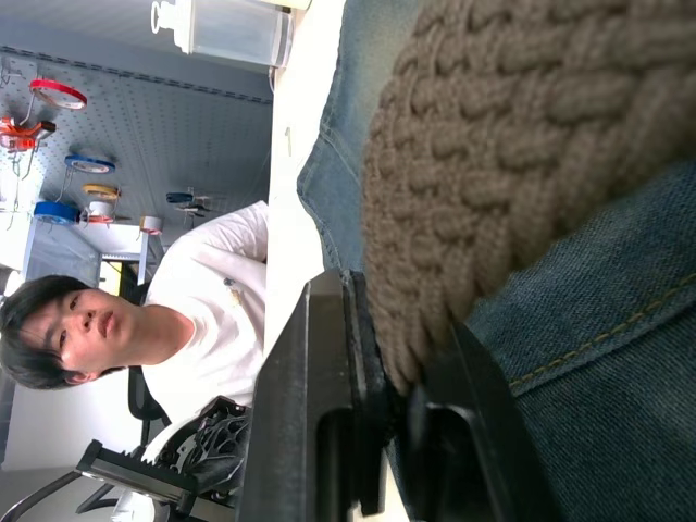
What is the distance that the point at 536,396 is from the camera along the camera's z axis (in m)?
0.13

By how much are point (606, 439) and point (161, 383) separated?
35.83 inches

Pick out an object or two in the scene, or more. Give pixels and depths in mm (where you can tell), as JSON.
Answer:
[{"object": "person", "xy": [208, 295], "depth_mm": 891}, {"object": "braided strap", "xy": [511, 163]}]

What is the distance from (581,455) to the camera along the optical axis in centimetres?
11.8

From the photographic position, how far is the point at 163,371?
0.88 meters

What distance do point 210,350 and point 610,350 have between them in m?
0.86

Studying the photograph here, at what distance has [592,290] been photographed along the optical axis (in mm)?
117

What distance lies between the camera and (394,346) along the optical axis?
64 millimetres

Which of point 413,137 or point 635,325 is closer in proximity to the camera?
point 413,137

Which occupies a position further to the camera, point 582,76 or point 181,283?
point 181,283

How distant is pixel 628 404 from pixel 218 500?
6.80 inches

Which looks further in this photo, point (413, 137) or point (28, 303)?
point (28, 303)

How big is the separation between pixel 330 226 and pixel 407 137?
1.026ft

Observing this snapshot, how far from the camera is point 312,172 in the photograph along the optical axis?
40.9 cm

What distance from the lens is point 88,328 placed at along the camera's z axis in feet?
2.52

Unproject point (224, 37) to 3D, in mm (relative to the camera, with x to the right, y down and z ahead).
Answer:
(-157, -285, 557)

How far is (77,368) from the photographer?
77.7cm

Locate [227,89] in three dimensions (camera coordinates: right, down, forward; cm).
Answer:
(-24.0, -34.3, 88.1)
